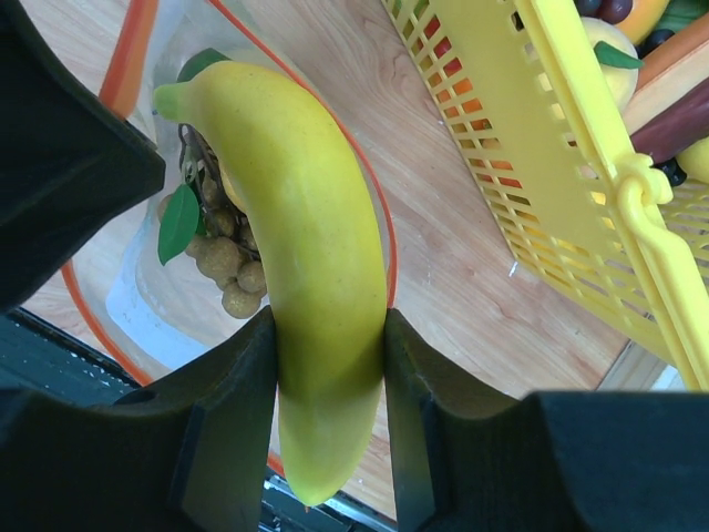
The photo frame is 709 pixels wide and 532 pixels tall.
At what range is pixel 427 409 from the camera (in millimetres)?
67

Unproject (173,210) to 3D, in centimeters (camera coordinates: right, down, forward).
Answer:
(-9.1, -2.7, 21.9)

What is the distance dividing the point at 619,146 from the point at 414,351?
0.444ft

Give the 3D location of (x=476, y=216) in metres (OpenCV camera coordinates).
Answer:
(0.121, -0.045, 0.415)

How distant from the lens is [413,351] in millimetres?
102

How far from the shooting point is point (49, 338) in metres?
0.378

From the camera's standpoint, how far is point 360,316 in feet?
0.402

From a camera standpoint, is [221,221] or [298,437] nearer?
[298,437]

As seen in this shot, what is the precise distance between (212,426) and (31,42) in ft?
0.255

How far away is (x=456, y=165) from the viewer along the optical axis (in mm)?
404

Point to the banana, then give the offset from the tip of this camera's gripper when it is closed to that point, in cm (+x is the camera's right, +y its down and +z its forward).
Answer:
(300, 222), offset (-0.7, -3.0, -3.6)

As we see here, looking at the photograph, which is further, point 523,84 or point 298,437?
point 523,84

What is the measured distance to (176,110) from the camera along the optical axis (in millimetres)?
147

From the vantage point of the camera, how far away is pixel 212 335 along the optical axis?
0.390 m

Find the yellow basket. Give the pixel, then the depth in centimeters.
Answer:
(521, 166), 28.3 centimeters

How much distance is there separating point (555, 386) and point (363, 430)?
0.397 meters

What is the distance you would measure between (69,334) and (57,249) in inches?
12.67

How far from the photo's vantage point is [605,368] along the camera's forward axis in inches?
18.47

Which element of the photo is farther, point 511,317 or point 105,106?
point 511,317
